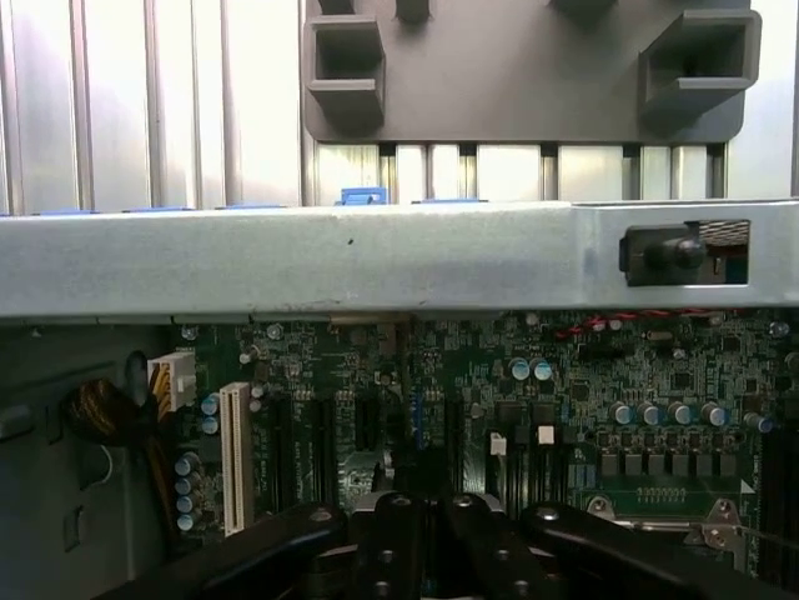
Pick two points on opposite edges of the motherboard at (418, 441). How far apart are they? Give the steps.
Physical span ~ 27.4 cm
Edge pixels: (174, 441), (760, 441)
Apparent span = 760 - 174 = 586 px
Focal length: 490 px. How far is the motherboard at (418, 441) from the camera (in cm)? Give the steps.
Depth = focal length * physical span / apparent span = 490 * 27.4 / 586 = 22.9 cm
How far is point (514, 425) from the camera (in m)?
0.221
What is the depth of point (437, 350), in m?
0.228
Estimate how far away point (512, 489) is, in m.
0.226
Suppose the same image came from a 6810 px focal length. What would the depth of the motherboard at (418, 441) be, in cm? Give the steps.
Depth = focal length * physical span / apparent span = 6810 * 27.4 / 586 = 318.4 cm
